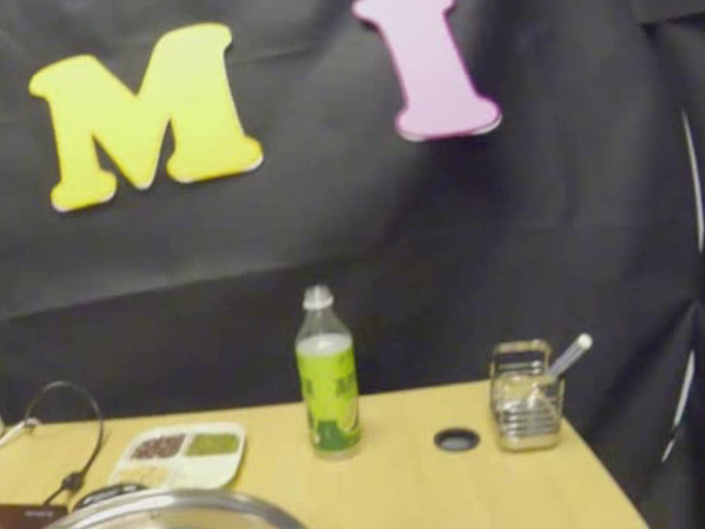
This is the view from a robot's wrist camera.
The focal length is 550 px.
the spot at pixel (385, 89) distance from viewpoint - 816mm
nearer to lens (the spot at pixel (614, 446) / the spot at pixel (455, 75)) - the spot at pixel (455, 75)
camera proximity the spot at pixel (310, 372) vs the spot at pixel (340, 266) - the spot at pixel (310, 372)
